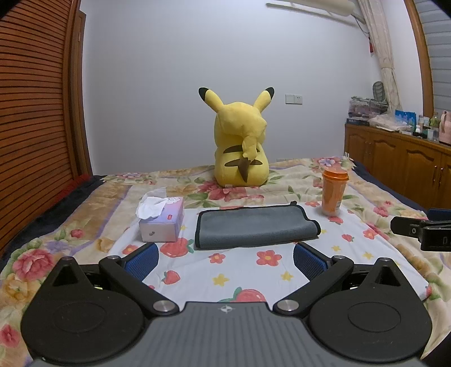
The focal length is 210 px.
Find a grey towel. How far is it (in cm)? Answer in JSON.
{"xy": [254, 227], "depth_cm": 51.4}
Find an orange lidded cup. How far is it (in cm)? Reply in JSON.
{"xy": [334, 193], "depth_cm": 54.5}
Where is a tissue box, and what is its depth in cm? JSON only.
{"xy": [161, 223], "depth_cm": 46.4}
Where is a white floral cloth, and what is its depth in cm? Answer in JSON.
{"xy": [240, 268], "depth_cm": 39.4}
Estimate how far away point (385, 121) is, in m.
1.284
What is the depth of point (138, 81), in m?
1.513
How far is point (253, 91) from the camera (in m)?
1.654
